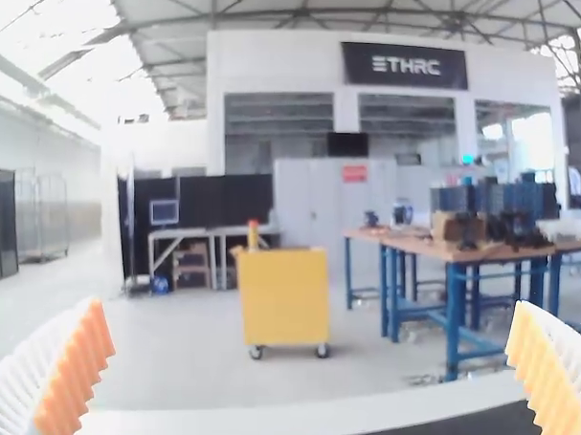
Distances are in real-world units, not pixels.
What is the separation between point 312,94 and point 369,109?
32.88 inches

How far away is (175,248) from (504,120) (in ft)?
16.50

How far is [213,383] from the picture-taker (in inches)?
134.48

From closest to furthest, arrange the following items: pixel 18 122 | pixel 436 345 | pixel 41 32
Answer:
1. pixel 436 345
2. pixel 41 32
3. pixel 18 122

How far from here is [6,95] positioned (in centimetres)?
703.4

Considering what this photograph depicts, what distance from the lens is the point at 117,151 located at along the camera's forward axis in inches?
302.94

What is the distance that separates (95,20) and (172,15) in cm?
117.9

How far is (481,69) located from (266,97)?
10.615 feet

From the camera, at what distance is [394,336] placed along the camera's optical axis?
14.069 ft

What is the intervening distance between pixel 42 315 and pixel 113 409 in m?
2.66

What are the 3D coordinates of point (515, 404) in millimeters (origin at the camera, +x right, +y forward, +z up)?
(497, 1016, -418)

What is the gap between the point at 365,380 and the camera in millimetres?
3386

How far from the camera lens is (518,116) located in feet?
23.53

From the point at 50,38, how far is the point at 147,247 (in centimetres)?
372.4

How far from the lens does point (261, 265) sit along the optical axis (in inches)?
154.01

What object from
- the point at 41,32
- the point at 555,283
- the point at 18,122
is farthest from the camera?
the point at 18,122

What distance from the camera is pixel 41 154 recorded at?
8160mm

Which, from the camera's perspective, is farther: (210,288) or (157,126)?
(157,126)

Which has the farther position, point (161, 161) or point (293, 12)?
point (161, 161)

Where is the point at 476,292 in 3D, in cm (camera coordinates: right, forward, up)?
(151.2, 406.7, -60.8)

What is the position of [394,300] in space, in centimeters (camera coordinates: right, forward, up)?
(85.2, 423.6, -68.2)

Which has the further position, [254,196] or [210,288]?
[254,196]

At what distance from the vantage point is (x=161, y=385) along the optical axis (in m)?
3.36
